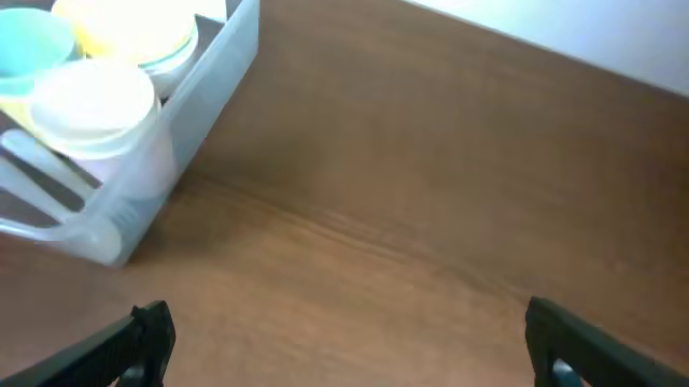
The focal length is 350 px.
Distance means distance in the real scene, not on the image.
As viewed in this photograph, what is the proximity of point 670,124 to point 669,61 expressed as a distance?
0.323ft

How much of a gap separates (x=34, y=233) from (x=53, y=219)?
0.119 meters

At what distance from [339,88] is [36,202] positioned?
1.056 feet

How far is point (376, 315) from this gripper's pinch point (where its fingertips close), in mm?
224

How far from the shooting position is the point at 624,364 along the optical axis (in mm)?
62

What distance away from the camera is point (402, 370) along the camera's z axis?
11.27 inches

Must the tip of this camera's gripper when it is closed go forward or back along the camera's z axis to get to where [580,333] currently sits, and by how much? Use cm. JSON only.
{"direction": "back", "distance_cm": 2.2}

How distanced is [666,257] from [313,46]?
0.482 metres

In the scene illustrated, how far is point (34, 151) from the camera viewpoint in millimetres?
320

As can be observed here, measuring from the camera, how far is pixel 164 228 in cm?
31.1

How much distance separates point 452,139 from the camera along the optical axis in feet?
1.371

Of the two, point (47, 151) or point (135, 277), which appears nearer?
point (135, 277)

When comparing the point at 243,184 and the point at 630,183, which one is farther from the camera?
the point at 630,183

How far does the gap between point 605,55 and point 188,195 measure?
625 mm

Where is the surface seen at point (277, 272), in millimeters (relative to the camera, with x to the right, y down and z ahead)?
(-57, 71, 308)

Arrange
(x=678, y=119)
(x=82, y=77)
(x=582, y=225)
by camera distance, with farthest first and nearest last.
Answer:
(x=678, y=119) > (x=582, y=225) > (x=82, y=77)

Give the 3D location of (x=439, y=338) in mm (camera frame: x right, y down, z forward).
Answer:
(86, 128, 304)

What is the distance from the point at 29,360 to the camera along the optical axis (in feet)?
0.818

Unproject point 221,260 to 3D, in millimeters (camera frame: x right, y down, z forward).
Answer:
(-105, 60, 305)

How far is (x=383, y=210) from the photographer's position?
0.356 metres

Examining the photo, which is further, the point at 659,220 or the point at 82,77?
the point at 659,220

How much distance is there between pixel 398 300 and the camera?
0.314 meters

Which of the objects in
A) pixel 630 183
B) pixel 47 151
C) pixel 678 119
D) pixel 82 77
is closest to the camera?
pixel 82 77

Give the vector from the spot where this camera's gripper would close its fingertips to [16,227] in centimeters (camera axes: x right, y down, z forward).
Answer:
(-18.4, -1.5, 10.2)

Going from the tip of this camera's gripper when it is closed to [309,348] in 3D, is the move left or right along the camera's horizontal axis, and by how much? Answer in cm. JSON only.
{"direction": "left", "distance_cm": 2.6}

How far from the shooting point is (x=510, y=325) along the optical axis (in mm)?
319

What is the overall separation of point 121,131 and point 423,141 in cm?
30.1
